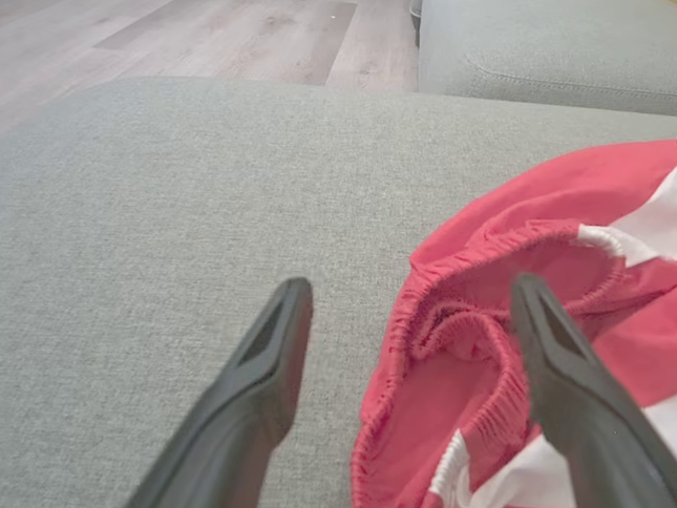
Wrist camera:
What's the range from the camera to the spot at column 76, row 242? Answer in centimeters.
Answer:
28.3 cm.
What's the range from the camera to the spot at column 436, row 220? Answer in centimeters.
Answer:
28.8 cm.
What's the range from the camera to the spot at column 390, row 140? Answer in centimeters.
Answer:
37.1 cm.
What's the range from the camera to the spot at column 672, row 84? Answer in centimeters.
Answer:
63.0 cm.
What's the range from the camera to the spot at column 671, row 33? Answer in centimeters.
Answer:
76.0 cm.
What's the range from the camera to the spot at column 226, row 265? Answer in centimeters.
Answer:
26.5 cm.
